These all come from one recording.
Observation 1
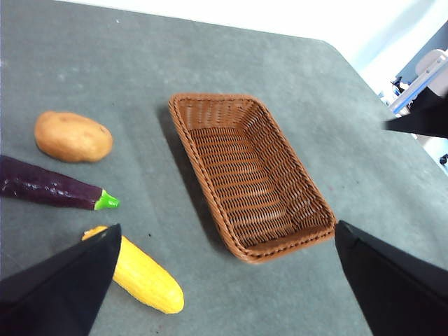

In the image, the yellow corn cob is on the left.
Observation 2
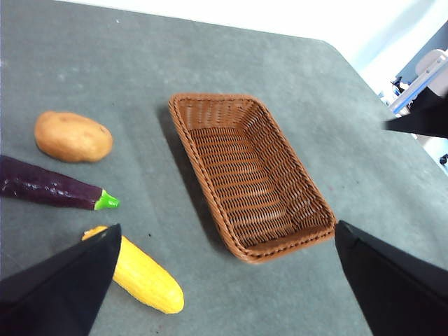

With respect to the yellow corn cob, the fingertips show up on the right side of the frame.
